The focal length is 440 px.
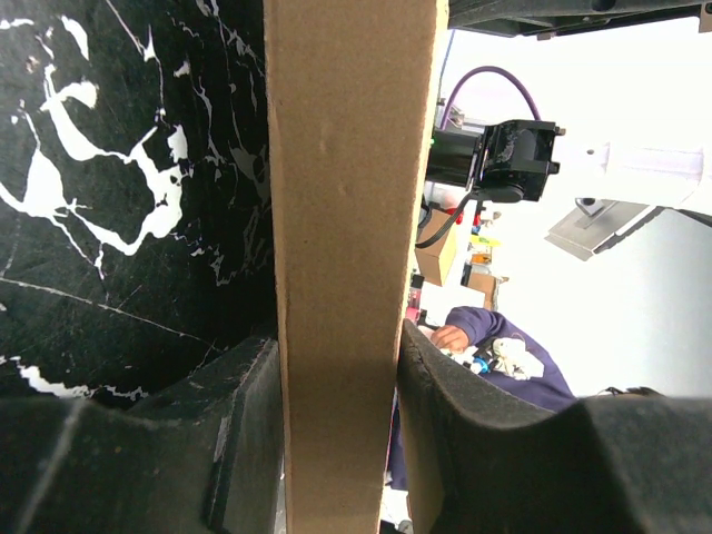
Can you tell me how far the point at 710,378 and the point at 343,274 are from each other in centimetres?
378.6

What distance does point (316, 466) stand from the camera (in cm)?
13.2

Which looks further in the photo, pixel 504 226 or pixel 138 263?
pixel 504 226

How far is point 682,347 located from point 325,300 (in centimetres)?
363.4

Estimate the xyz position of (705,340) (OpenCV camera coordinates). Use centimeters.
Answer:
(239.8, 47.7, 288.4)

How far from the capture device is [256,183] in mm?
136

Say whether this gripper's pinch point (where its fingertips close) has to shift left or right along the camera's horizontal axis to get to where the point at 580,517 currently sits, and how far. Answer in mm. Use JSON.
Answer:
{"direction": "right", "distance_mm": 20}

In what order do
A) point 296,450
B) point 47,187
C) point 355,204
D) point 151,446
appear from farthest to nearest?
1. point 296,450
2. point 355,204
3. point 47,187
4. point 151,446

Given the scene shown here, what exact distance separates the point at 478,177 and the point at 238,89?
0.438 metres

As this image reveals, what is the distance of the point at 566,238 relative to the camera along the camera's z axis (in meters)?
1.022

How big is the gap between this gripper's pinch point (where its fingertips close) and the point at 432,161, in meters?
0.412

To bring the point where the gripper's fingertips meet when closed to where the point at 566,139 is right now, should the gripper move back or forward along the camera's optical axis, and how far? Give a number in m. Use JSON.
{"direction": "forward", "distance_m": 0.319}

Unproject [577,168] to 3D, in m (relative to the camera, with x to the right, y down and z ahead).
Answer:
(0.242, -0.107, 0.455)

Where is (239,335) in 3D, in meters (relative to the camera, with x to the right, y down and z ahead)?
(-0.037, 0.022, 0.149)

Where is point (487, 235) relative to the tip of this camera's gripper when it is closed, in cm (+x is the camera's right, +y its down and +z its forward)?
(94.1, -25.0, 277.6)

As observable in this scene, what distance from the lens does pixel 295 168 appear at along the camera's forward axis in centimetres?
8.3

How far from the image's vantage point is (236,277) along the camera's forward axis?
0.450 ft

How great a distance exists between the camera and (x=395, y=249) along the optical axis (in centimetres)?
9.3

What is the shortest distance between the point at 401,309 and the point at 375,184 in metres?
0.032

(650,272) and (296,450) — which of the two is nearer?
(296,450)

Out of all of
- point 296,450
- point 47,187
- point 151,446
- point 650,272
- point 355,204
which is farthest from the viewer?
point 650,272

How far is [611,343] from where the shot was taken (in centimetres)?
292.6

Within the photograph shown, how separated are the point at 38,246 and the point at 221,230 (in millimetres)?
56

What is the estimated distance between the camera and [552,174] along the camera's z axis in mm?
459

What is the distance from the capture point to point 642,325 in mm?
2905

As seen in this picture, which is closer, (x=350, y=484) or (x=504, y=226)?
(x=350, y=484)

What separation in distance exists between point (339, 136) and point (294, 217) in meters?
0.019
